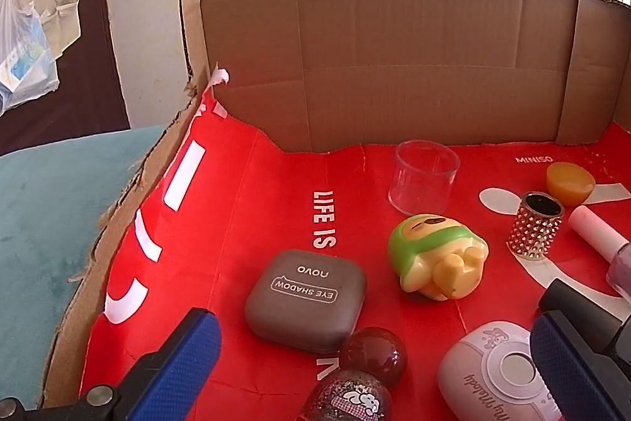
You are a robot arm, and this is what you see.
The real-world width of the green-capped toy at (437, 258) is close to 0.044 meters.
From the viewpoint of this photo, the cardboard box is 0.259 meters away.
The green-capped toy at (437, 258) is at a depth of 0.161 meters.
